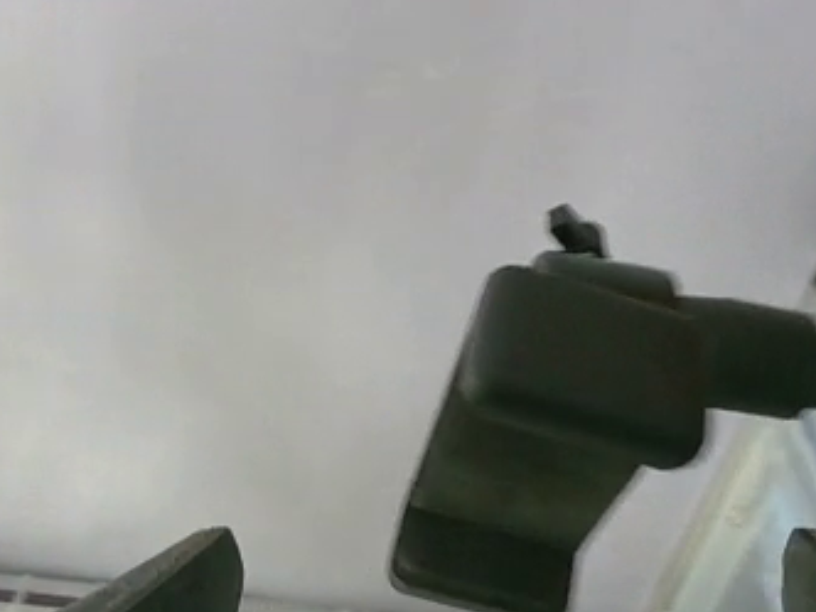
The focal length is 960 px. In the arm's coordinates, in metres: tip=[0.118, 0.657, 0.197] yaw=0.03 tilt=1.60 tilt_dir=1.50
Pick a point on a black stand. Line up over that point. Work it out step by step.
Black stand: pixel (554, 423)
Going straight down, the gripper lands: right of the picture
Gap right in the picture ~ 0.023 m, after correcting for the viewing angle (in raw pixels, the point is left of the landing spot)
Gap up in the picture ~ 0.004 m
Picture right, in the arm's axes = (cos(yaw), sin(yaw)) = (cos(0.03), sin(0.03)) = (1.000, 0.030)
Picture up, in the arm's axes = (-sin(yaw), cos(yaw)) = (-0.030, 1.000)
Move = gap right * picture right + gap up * picture up = 0.023 * (1.000, 0.030) + 0.004 * (-0.030, 1.000) = (0.023, 0.005) m
Target = tip + move = (0.118, 0.657) + (0.023, 0.005) = (0.141, 0.662) m
Length of the move = sqrt(0.023**2 + 0.005**2) = 0.024 m
Lined up before moving (within 0.02 m)? 0.024 >= 0.02, so no
